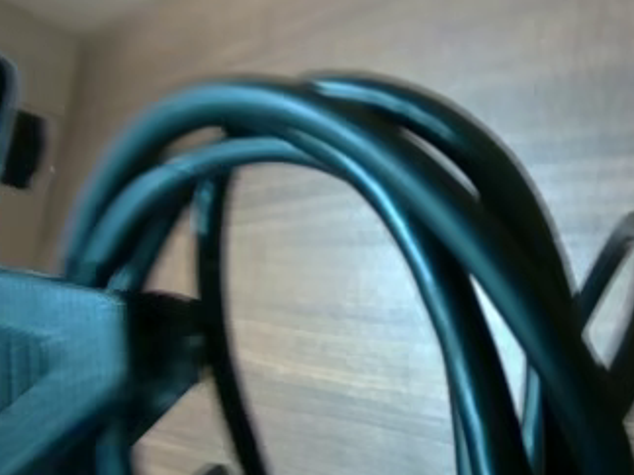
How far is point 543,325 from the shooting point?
0.221 feet

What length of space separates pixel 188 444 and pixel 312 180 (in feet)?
0.808

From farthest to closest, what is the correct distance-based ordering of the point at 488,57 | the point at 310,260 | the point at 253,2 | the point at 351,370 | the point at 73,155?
1. the point at 73,155
2. the point at 253,2
3. the point at 310,260
4. the point at 351,370
5. the point at 488,57

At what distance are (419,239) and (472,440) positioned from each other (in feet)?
0.079

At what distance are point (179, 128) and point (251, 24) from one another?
0.537 metres

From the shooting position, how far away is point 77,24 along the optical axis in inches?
33.91

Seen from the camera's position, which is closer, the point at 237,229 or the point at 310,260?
the point at 310,260

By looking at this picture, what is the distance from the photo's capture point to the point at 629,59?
325mm

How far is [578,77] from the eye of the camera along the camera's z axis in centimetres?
34.5

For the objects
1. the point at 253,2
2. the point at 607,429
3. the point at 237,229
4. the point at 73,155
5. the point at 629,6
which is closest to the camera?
the point at 607,429

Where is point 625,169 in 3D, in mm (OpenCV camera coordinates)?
(160, -36, 314)

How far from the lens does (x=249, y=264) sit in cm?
53.4

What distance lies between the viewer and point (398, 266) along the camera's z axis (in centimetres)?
41.4

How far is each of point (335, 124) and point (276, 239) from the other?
43.7 centimetres

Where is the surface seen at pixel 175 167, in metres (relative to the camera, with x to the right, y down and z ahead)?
(-0.022, -0.011, 0.105)

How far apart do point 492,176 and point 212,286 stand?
63 mm

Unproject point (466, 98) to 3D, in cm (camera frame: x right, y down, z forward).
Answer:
(9.7, -8.9, 40.1)

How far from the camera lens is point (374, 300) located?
0.424 m

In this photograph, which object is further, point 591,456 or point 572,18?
point 572,18

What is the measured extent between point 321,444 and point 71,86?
654 mm

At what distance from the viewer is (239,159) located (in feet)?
0.320

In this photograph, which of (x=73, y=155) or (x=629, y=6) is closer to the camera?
(x=629, y=6)

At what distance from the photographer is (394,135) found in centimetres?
7.7
